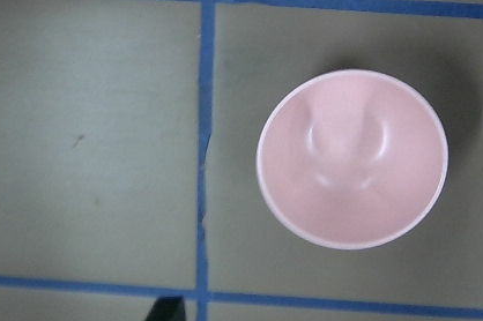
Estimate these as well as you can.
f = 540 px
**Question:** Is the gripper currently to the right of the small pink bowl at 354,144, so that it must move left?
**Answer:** no

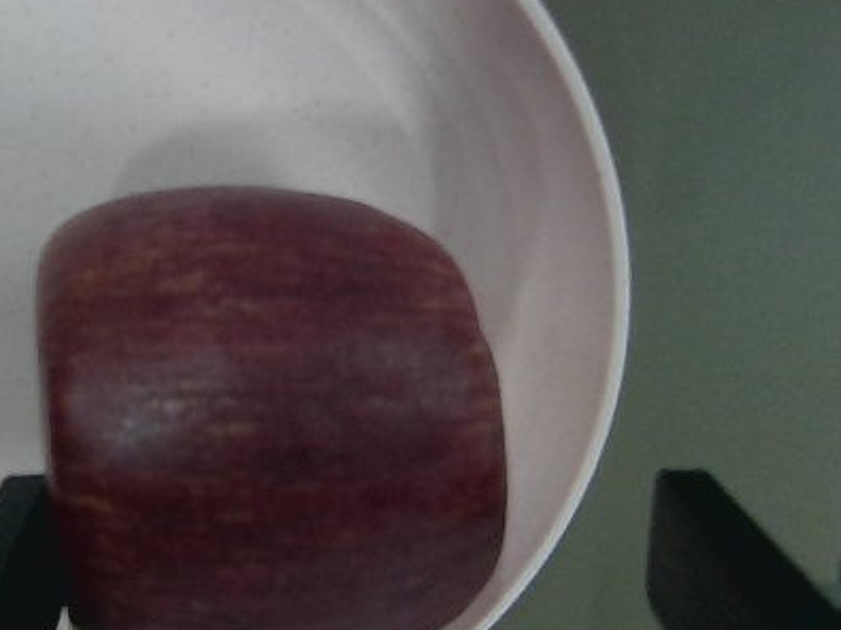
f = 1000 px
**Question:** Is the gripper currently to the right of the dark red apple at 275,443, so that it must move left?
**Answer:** yes

